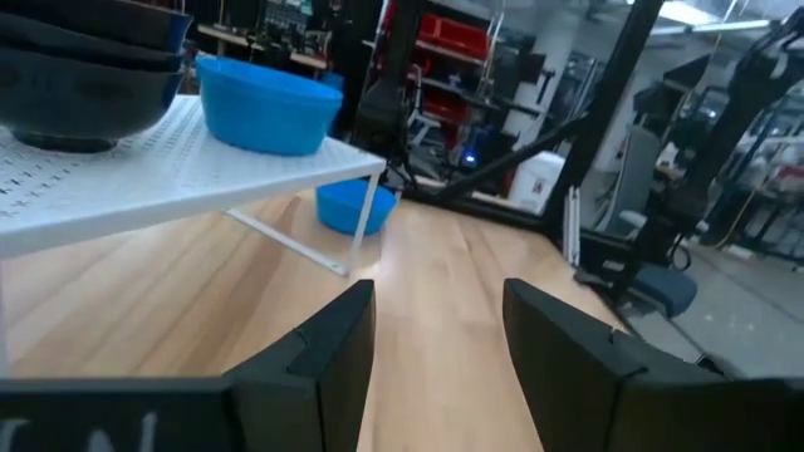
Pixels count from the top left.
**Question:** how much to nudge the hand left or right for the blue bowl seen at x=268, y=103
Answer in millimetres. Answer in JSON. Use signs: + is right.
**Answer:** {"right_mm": -116}

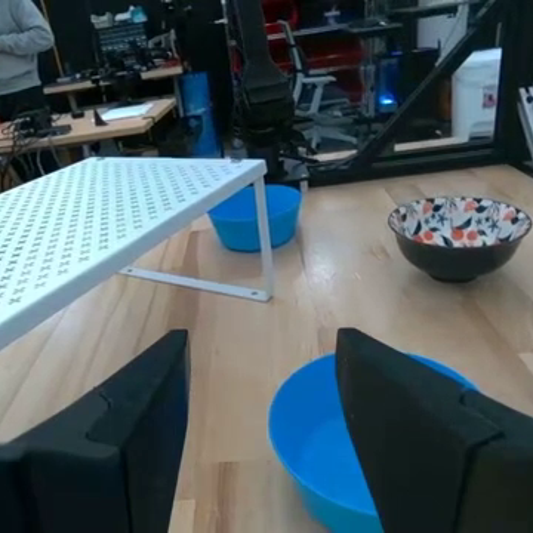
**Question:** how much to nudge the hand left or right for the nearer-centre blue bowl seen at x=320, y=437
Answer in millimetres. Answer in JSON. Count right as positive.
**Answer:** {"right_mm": 50}

